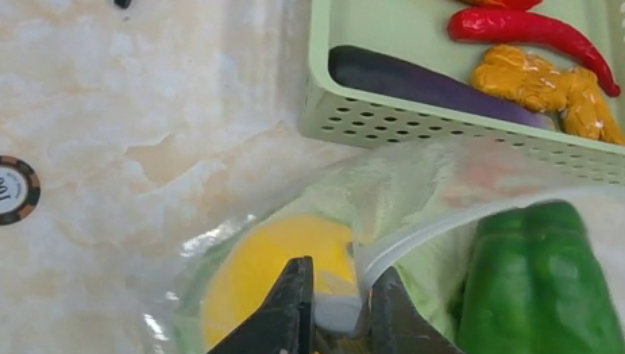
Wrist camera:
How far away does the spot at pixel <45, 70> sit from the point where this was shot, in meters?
The z-distance from the camera to the spot at pixel <45, 70> is 0.357 m.

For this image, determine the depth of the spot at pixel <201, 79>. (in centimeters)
The distance between the lens and the spot at pixel <201, 79> is 38.3 cm.

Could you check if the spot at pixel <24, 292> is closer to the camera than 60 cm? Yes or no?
Yes

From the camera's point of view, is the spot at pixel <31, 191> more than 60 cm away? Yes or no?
No

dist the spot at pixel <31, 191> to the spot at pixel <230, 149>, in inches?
The spot at pixel <31, 191> and the spot at pixel <230, 149> are 4.5 in apart.

